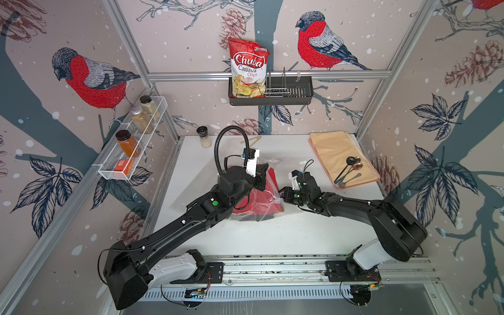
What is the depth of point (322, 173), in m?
1.060
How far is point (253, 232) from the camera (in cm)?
84.8
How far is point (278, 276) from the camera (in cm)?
74.0
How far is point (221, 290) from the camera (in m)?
0.713
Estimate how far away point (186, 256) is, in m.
0.629
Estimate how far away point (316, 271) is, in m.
0.756
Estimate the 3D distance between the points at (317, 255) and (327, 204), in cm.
31.6
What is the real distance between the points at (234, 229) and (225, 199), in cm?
38.1
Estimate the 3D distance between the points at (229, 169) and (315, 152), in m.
0.733
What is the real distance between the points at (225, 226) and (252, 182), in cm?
37.4
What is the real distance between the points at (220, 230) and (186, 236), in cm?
42.0
